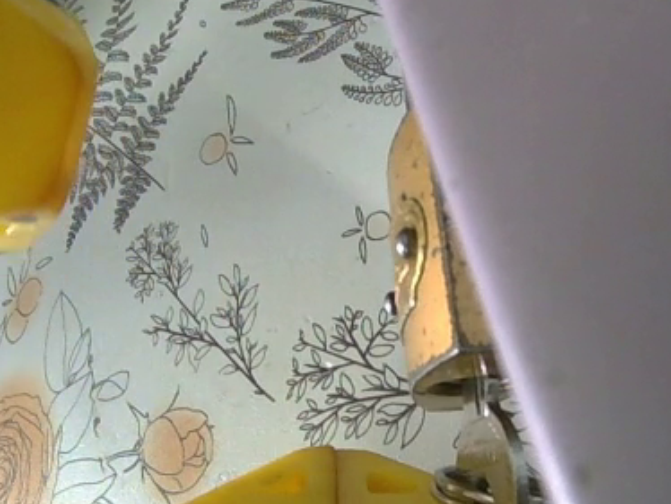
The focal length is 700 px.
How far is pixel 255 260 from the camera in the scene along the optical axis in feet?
0.457

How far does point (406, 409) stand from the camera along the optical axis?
0.362ft

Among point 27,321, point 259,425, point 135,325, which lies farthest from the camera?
point 27,321

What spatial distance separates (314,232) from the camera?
0.436ft

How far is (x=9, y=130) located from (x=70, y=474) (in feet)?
0.348

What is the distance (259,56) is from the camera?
0.160 meters

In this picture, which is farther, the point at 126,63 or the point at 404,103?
the point at 126,63

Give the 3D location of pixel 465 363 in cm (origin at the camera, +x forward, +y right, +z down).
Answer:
(6.7, 1.2, 1.1)

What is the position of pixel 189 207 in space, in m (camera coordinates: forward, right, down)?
(0.157, -0.033, -0.010)

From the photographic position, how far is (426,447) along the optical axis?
107 millimetres

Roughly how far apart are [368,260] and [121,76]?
0.355 feet

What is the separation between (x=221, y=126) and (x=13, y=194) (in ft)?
0.321

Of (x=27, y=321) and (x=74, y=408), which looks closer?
(x=74, y=408)

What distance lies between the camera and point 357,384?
0.117m

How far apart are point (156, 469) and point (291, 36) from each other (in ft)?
0.313

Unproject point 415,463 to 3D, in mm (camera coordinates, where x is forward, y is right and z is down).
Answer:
(107, 12, 32)

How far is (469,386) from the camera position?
0.238 feet

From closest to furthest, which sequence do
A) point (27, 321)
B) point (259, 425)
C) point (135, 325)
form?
point (259, 425) → point (135, 325) → point (27, 321)

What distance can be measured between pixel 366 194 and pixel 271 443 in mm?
47

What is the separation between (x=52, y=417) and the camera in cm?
16.0

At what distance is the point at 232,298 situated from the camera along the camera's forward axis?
0.139 meters
